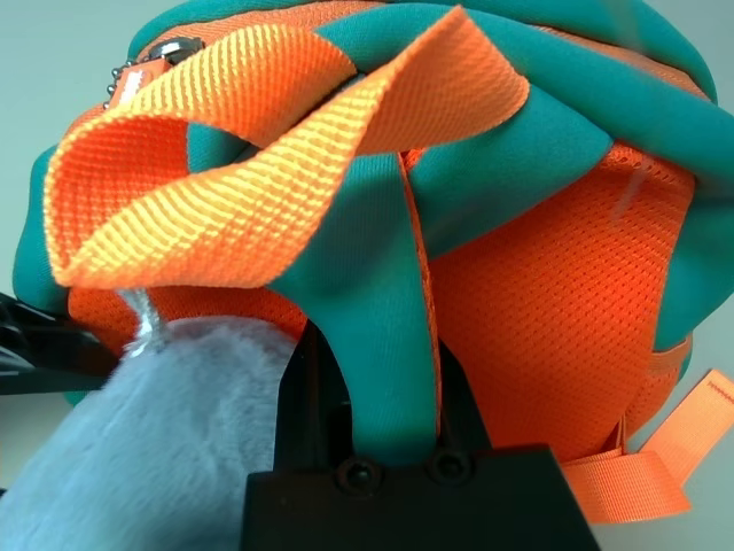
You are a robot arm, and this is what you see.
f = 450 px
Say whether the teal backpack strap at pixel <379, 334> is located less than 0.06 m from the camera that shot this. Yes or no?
No.
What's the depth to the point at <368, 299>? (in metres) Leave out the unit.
0.081
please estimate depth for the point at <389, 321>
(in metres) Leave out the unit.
0.081
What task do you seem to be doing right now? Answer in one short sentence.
I seem to be handling a bag by its straps.
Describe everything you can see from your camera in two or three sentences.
A fabric bag with teal trim, mesh panels and webbing straps fills most of the view, against a plain grey background. A fuzzy blue-grey item with a shiny silvery tie sits at the lower left. Black gripper parts are at the bottom, with a band of the bag's fabric running down to them, and another black part shows at the left edge.
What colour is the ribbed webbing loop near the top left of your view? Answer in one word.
Orange
